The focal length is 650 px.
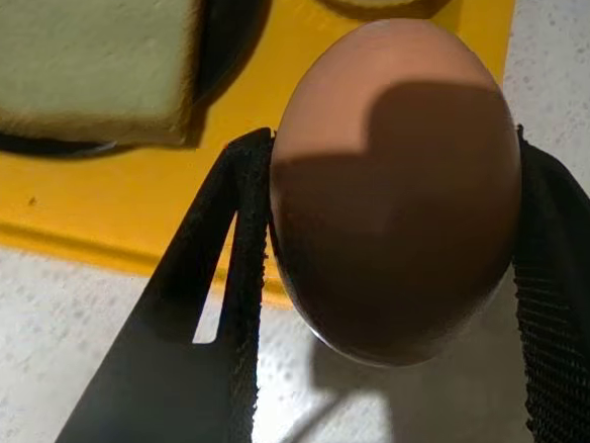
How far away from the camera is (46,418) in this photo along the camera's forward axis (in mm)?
313

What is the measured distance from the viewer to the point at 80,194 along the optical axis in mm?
330

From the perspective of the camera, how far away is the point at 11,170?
0.333m

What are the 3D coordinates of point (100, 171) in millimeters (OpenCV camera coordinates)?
(-98, -26, 332)

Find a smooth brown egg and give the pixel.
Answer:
(395, 190)

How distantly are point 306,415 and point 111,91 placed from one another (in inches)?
6.91

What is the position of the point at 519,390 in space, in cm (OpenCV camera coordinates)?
(10.7, 8.0, 30.6)

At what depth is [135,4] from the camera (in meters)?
0.310

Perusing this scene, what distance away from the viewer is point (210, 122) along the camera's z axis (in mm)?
331

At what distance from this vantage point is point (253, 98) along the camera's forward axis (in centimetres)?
33.4

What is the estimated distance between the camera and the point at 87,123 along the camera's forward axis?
30.0 centimetres

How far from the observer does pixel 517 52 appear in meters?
0.337

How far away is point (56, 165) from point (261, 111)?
4.21 inches

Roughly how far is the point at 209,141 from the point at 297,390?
130 millimetres

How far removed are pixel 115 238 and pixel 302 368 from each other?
111 millimetres
